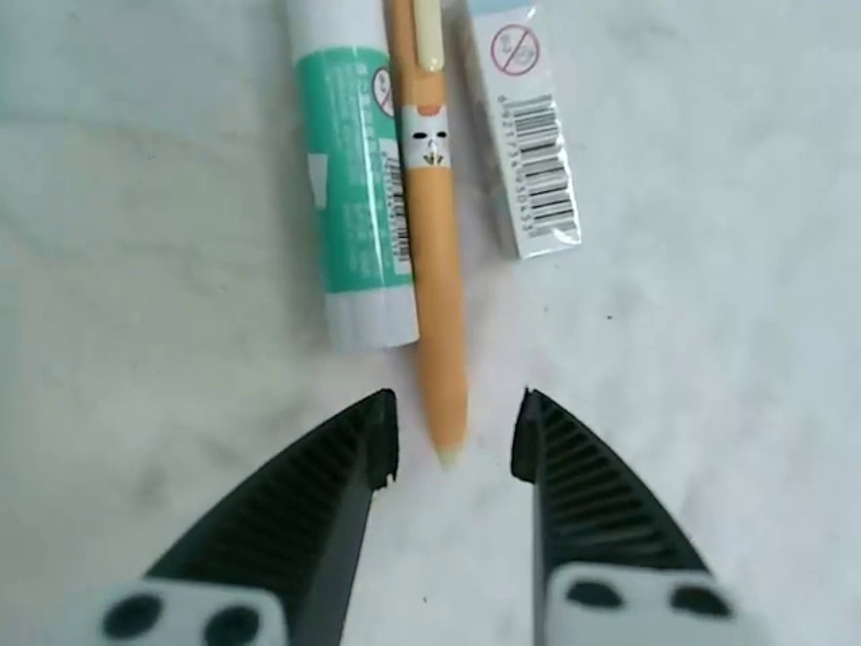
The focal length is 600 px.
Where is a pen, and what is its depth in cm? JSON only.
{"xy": [437, 268], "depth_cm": 15.0}
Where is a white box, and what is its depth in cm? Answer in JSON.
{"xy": [526, 135], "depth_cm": 14.7}
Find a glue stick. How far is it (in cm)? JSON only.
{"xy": [358, 175], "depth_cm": 14.1}
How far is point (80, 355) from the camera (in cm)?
15.6
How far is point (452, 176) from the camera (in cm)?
15.8
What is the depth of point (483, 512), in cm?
16.6
